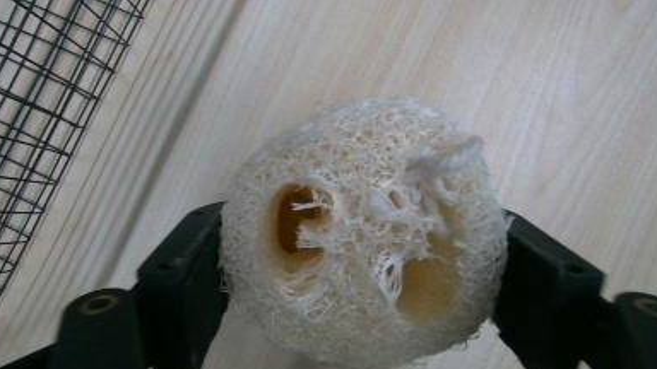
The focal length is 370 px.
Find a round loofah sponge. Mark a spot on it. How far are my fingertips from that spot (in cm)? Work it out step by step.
Where the fingertips would meet: pixel (348, 228), depth ≈ 11.4 cm
Round loofah sponge: pixel (363, 233), depth ≈ 6.5 cm
Ahead = object depth − fingertip depth = 6.5 − 11.4 = -4.9 cm
Right of the fingertips ≈ -0.1 cm
Down from the fingertips ≈ -0.2 cm
Distance = √(ahead² + right² + down²) = √((-4.9)² + (-0.1)² + (-0.2)²) = 4.9 cm
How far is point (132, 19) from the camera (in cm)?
15.9
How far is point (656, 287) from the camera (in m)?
0.153
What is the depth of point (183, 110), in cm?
15.8
